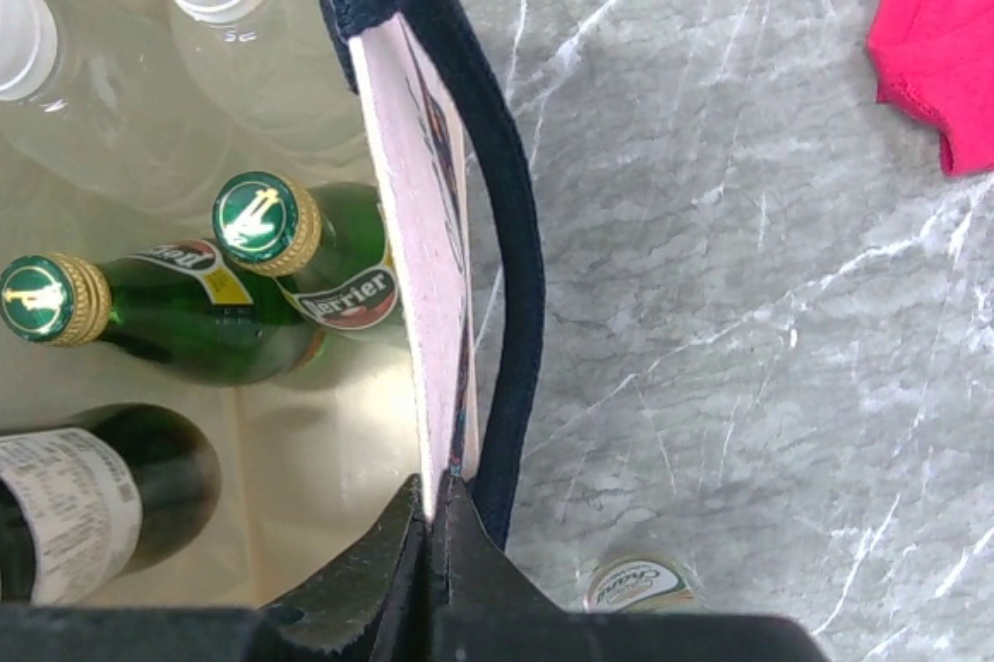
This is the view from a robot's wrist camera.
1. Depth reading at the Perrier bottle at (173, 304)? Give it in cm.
24.1
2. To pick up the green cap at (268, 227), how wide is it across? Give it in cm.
3.0
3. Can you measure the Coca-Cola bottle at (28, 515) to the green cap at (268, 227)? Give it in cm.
9.8
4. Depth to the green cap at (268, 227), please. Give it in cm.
18.3
